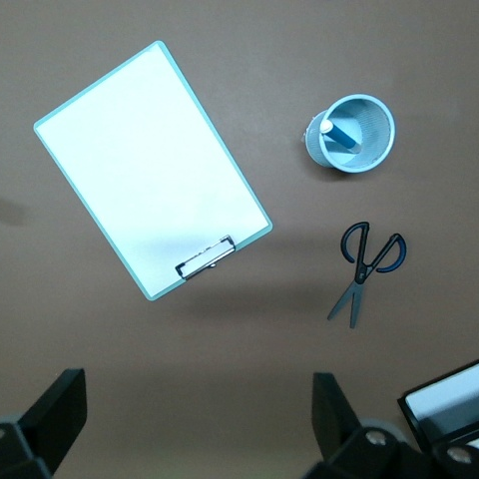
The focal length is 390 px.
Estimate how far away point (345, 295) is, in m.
0.585
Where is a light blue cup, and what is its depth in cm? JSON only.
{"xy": [361, 115], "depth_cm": 50.8}
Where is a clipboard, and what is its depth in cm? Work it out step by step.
Pixel: (133, 142)
Opposite edges: (96, 82), (208, 266)
Apparent span = √((208 − 96)² + (266 − 82)²) = 215 px
Physical span ≈ 30.6 cm
Depth = focal length × physical span ÷ apparent span = 390 × 30.6 ÷ 215 = 55.5 cm
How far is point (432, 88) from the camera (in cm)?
53.4
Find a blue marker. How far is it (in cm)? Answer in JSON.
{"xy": [330, 130], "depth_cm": 43.5}
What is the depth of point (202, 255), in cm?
57.5
